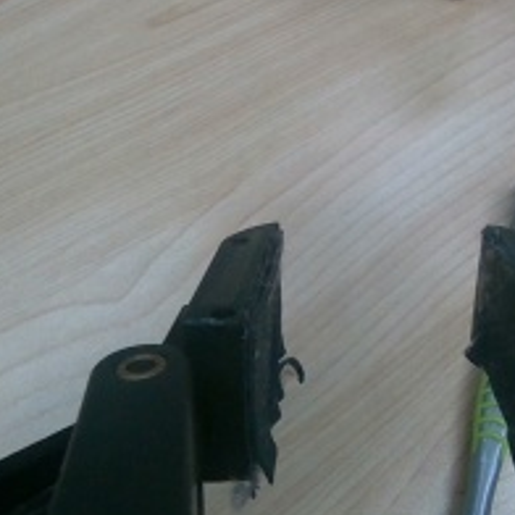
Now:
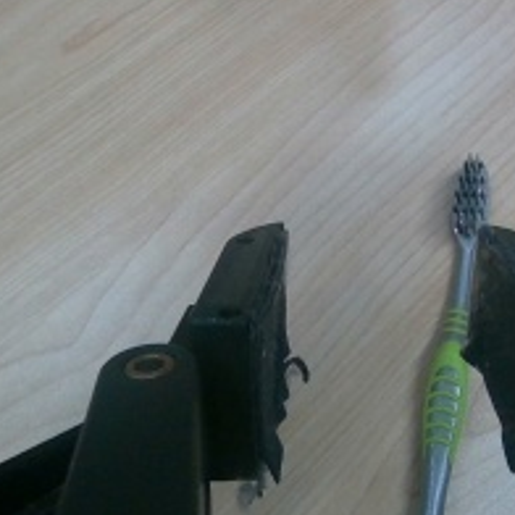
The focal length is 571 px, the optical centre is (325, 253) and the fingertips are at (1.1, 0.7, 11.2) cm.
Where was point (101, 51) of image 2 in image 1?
[184, 30]
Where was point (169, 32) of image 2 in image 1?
[252, 24]
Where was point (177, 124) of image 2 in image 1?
[251, 106]
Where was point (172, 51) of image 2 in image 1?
[253, 40]
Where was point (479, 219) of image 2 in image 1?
out of view
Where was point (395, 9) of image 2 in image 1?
[468, 34]
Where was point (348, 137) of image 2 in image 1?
[416, 141]
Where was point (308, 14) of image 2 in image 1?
[386, 27]
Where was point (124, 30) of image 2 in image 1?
[209, 15]
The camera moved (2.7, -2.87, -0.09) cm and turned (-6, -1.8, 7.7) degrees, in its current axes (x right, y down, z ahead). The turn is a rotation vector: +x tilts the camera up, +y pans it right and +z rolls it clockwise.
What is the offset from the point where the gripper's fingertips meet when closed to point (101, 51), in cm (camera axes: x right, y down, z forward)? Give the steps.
In image 1: (184, 30)
Lens distortion: small
Corrected for the turn = (184, 30) rotated by (6, 1.8, -7.7) degrees = (163, -19)
Shift in y = -19 - 51 = -70 px
Pixels from centre = -19 - 253 = -272 px
Depth = (focal length · move down - pixels from centre · move ahead) / shift = (571 · (-2.87) - (-272) · (-0.09)) / (-70) = (-1638.77 - 24.48) / (-70) = -1663.25 / (-70) = 23.8 cm
Right of the camera ≈ -9.4 cm
Down from the camera ≈ -8.5 cm
From the fingertips = (right, down, depth) - fingertips = (-9.4, -8.5, 23.8) - (1.1, 0.7, 11.2) = (-10.5, -9.2, 12.6) cm
Between the fingers? no
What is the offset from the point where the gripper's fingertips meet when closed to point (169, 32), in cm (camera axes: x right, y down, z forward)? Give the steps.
In image 1: (252, 24)
Lens distortion: small
Corrected for the turn = (252, 24) rotated by (6, 1.8, -7.7) degrees = (232, -36)
Shift in y = -36 - 32 = -68 px
Pixels from centre = -36 - 253 = -289 px
Depth = (focal length · move down - pixels from centre · move ahead) / shift = (571 · (-2.87) - (-289) · (-0.09)) / (-68) = (-1638.77 - 26.01) / (-68) = -1664.78 / (-68) = 24.5 cm
Right of the camera = (x - centre x) · depth / focal length = (169 - 325) · 24.5 / 571 = -6.7 cm
Down from the camera = (y - centre y) · depth / focal length = (32 - 253) · 24.5 / 571 = -9.5 cm
From the fingertips = (right, down, depth) - fingertips = (-6.7, -9.5, 24.5) - (1.1, 0.7, 11.2) = (-7.8, -10.2, 13.3) cm
Between the fingers? no
